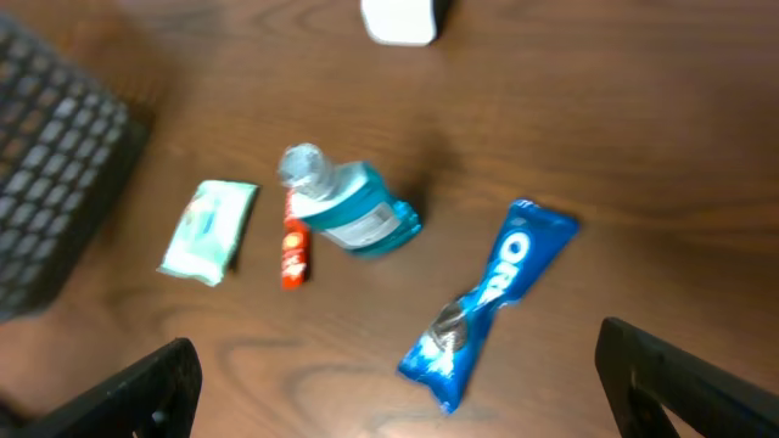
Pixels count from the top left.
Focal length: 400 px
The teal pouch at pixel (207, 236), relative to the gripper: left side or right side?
Left.
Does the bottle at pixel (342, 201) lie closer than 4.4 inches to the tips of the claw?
No.
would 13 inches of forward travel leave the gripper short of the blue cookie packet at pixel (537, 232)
No.
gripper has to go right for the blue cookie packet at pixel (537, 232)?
Yes.
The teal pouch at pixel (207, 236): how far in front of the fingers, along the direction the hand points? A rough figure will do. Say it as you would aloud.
Thirteen inches.
